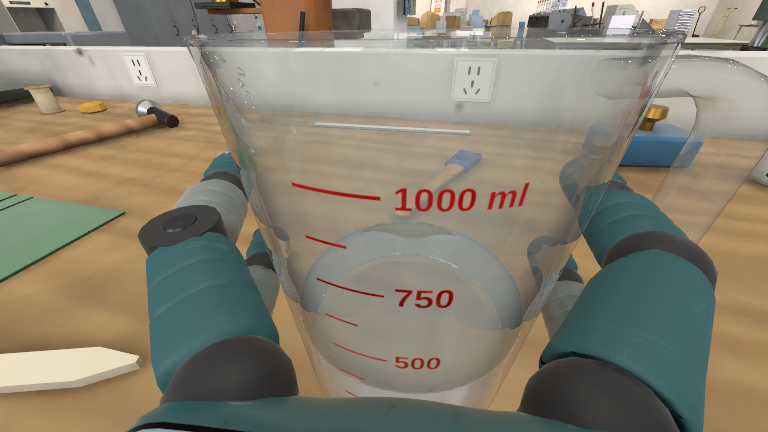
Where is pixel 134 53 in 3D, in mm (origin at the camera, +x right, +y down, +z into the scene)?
(-637, -415, 762)

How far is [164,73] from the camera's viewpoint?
773mm

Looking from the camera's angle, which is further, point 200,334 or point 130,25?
point 130,25

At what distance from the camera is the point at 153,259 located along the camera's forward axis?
0.06 meters

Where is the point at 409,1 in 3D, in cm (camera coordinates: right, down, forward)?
(25.8, -217.4, 302.5)

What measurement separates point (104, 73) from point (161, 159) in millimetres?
621

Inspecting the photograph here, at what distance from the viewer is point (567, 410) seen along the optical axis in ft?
0.13

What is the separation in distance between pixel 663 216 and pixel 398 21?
11.952 feet

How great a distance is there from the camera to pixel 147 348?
7.90 inches

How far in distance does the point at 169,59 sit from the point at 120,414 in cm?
86.1

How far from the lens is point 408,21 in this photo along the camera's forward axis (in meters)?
12.67

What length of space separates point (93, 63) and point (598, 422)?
1217mm

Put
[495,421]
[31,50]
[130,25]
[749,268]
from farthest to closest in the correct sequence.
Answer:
[130,25]
[31,50]
[749,268]
[495,421]

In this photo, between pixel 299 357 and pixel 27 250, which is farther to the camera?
pixel 27 250

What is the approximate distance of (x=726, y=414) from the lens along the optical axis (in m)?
0.16

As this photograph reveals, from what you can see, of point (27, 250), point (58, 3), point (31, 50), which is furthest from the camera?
point (58, 3)

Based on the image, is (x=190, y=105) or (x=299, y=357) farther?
(x=190, y=105)

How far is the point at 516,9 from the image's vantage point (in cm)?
1278.1

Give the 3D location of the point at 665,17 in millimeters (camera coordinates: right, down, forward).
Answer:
(11024, -7773, 11690)

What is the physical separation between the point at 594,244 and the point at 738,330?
239 millimetres

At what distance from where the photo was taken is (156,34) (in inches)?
130.22

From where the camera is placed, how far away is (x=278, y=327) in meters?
0.21

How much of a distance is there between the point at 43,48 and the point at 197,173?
2.939ft
